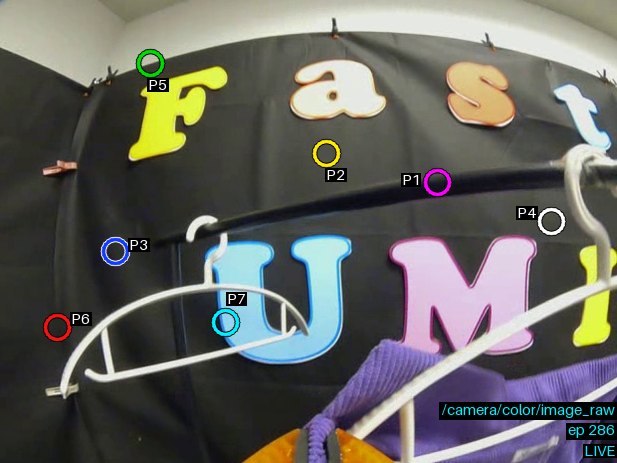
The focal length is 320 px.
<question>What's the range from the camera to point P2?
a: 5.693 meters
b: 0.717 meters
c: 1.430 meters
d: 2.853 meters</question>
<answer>b</answer>
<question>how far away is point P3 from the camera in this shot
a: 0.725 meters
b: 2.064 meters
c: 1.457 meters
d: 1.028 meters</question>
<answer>a</answer>
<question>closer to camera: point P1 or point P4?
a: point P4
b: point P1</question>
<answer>b</answer>
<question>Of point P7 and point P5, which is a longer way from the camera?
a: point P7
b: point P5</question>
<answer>b</answer>
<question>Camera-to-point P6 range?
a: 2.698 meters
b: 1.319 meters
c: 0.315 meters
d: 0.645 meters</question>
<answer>d</answer>
